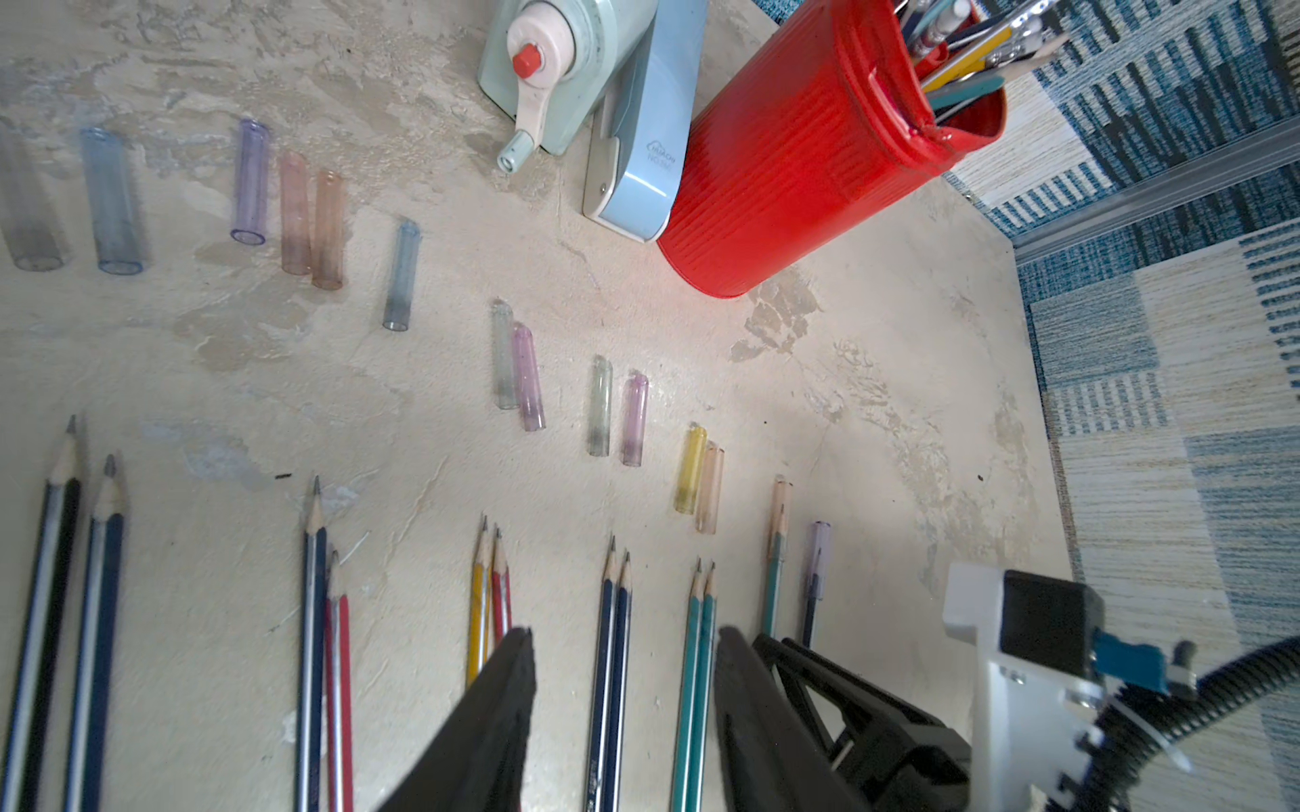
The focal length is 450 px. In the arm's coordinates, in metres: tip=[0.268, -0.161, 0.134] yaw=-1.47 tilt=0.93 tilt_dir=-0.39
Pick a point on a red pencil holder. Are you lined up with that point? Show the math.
Red pencil holder: at (819, 139)
Going straight down, the gripper lands at: (477, 601)
Error right in the picture ≈ 0.100 m
Error up in the picture ≈ 0.182 m
Picture right, in the arm's axes = (cos(yaw), sin(yaw)) = (cos(-1.47), sin(-1.47)) = (0.101, -0.995)
Picture up, in the arm's axes = (-sin(yaw), cos(yaw)) = (0.995, 0.101)
Move = error right × picture right + error up × picture up = 0.100 × (0.101, -0.995) + 0.182 × (0.995, 0.101) = (0.191, -0.081) m
New position = tip + move = (0.268, -0.161) + (0.191, -0.081) = (0.459, -0.242) m
Length of the move = √(0.191² + (-0.081)²) = 0.207 m
Lined up (within 0.02 m)? 0.207 ≥ 0.02, so no
